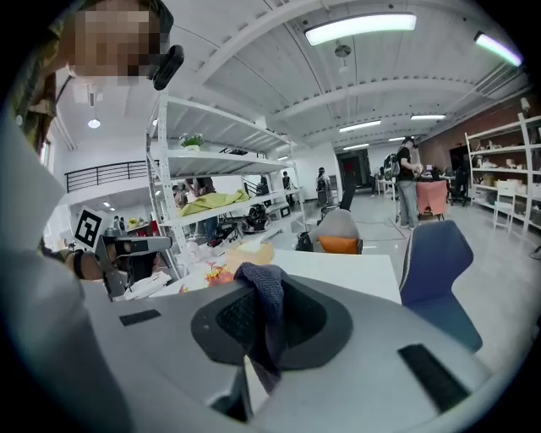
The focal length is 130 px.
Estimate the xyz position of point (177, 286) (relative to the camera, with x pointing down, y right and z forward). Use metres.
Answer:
(0.329, -0.439, 0.445)

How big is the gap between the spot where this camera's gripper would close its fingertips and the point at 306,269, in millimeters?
415

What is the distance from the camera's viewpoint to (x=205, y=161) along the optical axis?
0.940 meters

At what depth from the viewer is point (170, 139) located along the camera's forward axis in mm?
1015

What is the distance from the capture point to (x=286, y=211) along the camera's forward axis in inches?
79.60

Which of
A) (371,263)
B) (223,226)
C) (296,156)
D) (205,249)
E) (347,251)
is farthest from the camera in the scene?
(296,156)

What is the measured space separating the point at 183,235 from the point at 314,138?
5180 mm

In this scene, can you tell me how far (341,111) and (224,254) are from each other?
420.9 cm

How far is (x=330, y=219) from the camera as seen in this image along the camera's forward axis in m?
1.136

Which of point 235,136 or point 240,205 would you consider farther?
point 235,136

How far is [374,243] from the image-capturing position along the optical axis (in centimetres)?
179.4

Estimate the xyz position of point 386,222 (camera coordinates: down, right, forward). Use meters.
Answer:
(0.213, 2.488, 2.297)

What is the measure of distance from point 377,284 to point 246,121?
5.369 ft

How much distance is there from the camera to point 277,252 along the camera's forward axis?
639mm

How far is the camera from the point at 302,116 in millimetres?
2946

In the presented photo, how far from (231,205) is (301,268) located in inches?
29.55

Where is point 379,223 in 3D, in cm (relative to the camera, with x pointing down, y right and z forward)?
(23.0, 232.5, 234.8)

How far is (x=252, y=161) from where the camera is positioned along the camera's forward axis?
1.246 metres

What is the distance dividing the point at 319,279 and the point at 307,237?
778mm

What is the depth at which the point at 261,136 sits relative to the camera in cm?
164.3

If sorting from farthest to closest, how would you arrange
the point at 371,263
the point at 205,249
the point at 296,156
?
the point at 296,156 > the point at 205,249 > the point at 371,263

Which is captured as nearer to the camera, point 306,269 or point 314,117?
point 306,269

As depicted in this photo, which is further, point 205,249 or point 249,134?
point 249,134

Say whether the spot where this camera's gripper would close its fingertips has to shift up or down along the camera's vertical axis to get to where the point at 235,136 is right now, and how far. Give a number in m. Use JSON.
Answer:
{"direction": "up", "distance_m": 1.052}

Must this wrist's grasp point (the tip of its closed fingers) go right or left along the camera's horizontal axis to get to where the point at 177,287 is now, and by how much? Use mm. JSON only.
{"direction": "left", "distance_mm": 428}

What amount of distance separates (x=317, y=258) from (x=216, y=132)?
1.582 metres

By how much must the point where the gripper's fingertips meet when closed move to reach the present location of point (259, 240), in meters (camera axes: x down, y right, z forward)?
(0.075, -0.062, 0.478)
